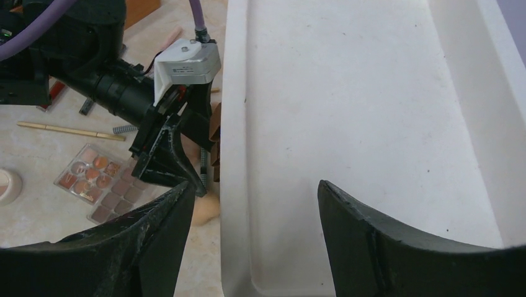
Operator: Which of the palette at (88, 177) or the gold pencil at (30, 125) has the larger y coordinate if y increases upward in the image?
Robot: the gold pencil
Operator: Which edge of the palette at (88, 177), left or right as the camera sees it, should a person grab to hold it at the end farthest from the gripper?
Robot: left
